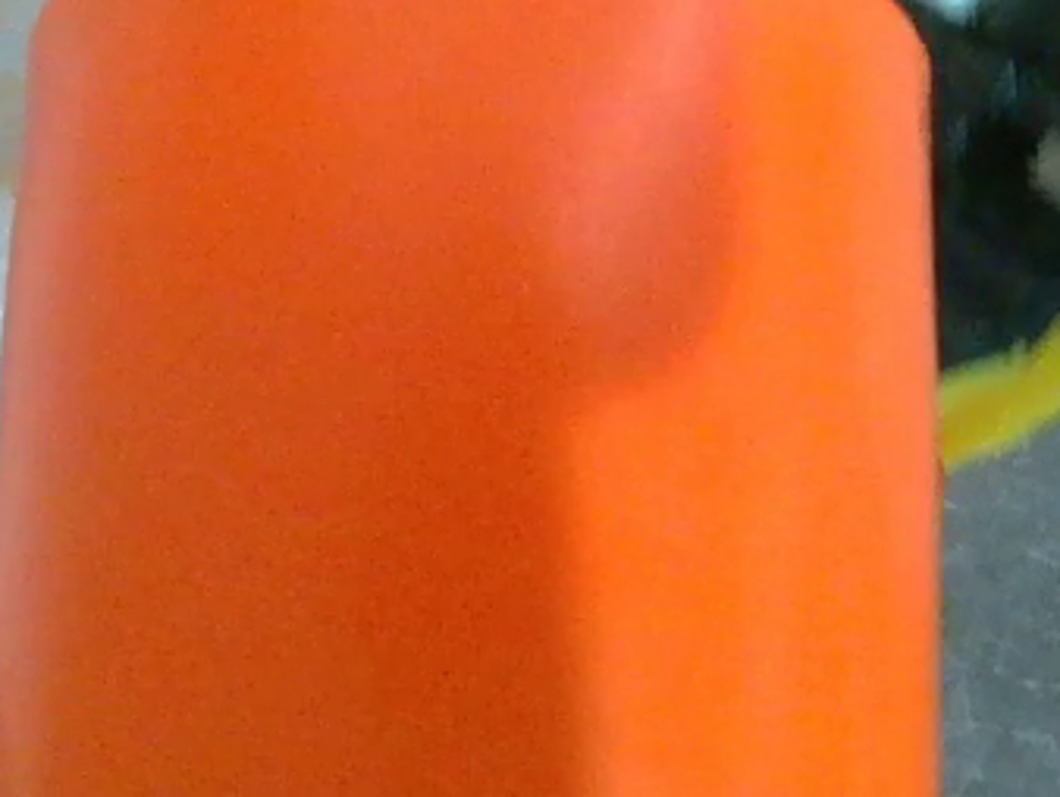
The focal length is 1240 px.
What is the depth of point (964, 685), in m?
0.398
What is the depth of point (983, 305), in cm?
20.9
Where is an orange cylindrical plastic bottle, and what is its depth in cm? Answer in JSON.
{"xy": [453, 779], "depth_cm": 5.0}
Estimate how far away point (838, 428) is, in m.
0.056
